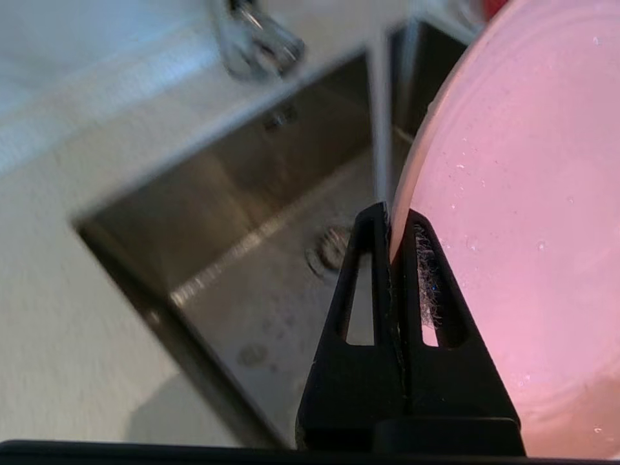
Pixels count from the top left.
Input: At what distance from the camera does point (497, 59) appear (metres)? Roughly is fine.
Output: About 0.12 m
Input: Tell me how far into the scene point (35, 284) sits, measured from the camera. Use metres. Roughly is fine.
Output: About 0.37 m
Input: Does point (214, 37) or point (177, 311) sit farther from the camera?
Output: Point (177, 311)
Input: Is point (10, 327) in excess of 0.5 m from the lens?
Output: Nope
